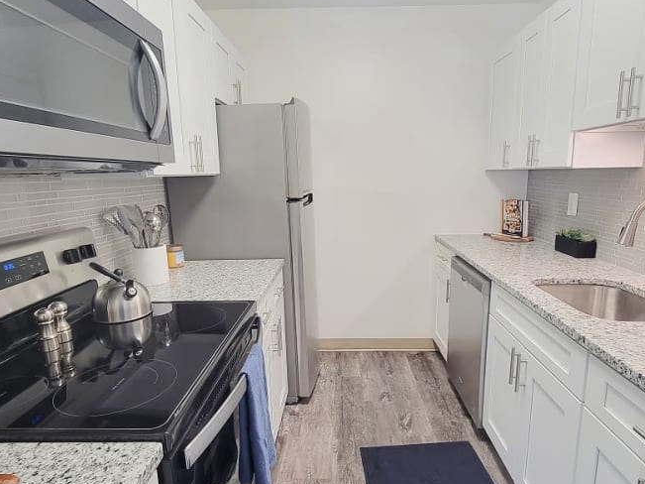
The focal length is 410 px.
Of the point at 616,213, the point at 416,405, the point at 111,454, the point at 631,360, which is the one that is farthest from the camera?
the point at 416,405

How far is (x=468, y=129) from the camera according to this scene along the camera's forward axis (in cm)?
297

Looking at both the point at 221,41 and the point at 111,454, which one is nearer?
the point at 111,454

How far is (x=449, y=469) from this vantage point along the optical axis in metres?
1.90

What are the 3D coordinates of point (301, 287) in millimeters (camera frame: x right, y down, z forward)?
(-116, 261, 2353)

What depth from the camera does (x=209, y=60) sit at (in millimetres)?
2123

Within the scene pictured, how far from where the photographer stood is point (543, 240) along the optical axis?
8.93 feet

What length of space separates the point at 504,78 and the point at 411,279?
1521mm

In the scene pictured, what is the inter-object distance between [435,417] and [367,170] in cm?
174

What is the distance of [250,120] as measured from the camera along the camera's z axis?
2197 millimetres

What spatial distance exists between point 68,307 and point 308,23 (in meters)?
2.46

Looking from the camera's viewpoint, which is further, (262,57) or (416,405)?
(262,57)

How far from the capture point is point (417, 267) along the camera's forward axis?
3.13 metres

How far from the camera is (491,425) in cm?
195

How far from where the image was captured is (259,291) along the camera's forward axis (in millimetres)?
1678

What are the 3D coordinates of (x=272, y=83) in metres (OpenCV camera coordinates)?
(-0.35, -1.14, 2.97)

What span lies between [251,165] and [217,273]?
63 centimetres

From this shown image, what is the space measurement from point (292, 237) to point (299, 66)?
140 centimetres

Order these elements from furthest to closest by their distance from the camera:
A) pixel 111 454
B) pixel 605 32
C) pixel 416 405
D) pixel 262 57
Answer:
pixel 262 57 → pixel 416 405 → pixel 605 32 → pixel 111 454

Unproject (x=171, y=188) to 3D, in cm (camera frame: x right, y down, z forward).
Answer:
(-83, -29, 229)

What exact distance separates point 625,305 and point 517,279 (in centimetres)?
44

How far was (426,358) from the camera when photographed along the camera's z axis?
3.07 meters

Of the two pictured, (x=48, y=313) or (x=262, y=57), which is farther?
(x=262, y=57)
